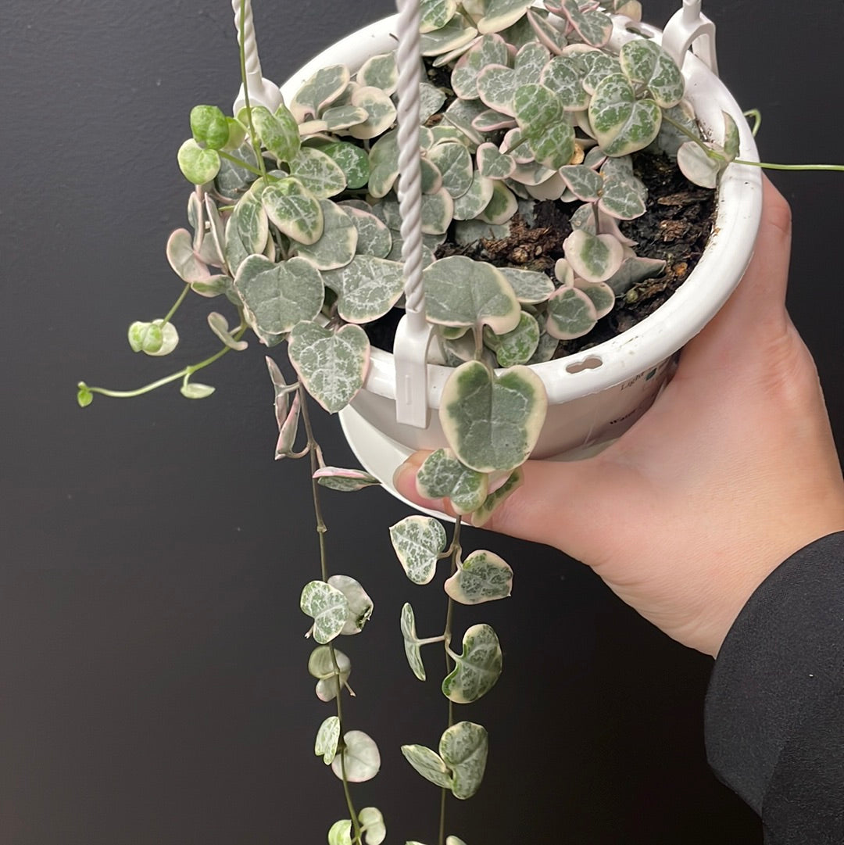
To fit around the white hanging basket, the fingers should spread 0.136 m.
The direct distance between the white hanging basket at 609,364 and the green and white variegated leaf at 491,415 works out to 0.035 m.
The distance from the camera to the green and white variegated leaf at 491,415 comes out to 0.333 m.
